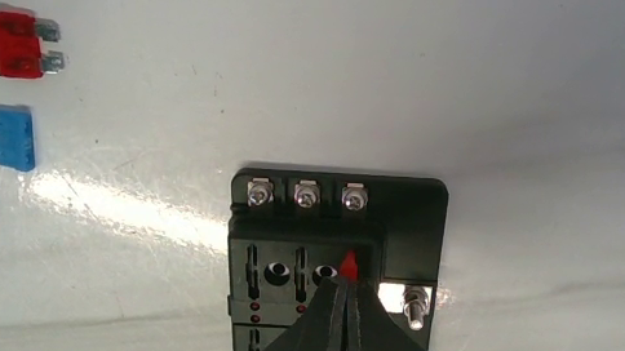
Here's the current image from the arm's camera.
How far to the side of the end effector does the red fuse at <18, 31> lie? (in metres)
Looks like 0.095 m left.
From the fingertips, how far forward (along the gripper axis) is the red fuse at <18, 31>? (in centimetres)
5.9 cm ahead.
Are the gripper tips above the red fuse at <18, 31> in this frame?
No.
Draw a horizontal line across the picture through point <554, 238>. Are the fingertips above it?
No.
